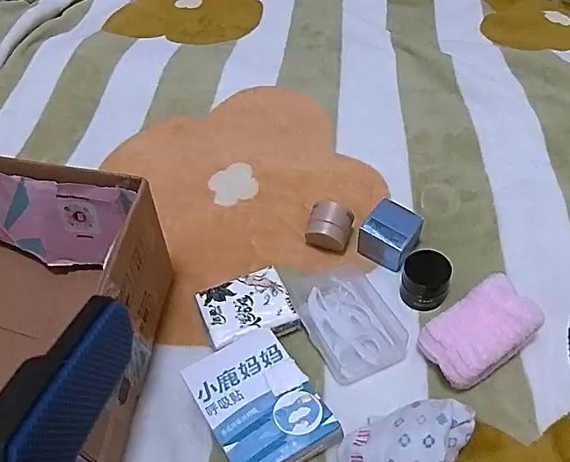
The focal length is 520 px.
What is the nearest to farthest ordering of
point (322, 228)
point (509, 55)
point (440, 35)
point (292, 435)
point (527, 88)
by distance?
1. point (292, 435)
2. point (322, 228)
3. point (527, 88)
4. point (509, 55)
5. point (440, 35)

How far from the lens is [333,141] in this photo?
494 millimetres

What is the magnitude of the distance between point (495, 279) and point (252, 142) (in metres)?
0.26

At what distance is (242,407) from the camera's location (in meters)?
0.30

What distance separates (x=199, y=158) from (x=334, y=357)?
0.779ft

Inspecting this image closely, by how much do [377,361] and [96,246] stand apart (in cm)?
21.7

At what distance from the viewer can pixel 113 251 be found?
11.12 inches

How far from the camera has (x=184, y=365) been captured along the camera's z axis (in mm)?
352

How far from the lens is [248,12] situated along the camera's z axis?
27.22 inches

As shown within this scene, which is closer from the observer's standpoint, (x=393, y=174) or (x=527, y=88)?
(x=393, y=174)

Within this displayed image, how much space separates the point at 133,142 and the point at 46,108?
146 mm

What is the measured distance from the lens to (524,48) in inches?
22.79

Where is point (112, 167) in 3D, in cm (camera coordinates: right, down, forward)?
(-16.8, -5.8, 48.4)

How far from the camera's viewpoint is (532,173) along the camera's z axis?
43.5cm

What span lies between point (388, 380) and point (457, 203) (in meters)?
0.17

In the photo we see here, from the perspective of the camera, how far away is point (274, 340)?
1.066ft

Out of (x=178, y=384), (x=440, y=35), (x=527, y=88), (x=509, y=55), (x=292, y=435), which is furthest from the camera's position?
(x=440, y=35)

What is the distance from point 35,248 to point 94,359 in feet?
1.07

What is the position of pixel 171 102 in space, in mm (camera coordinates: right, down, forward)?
(-126, -137, 548)

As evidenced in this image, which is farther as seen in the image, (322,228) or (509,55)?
(509,55)

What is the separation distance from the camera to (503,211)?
41.5cm

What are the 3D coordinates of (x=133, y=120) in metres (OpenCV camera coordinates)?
(-0.166, -0.114, 0.537)

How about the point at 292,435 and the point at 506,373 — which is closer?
the point at 292,435
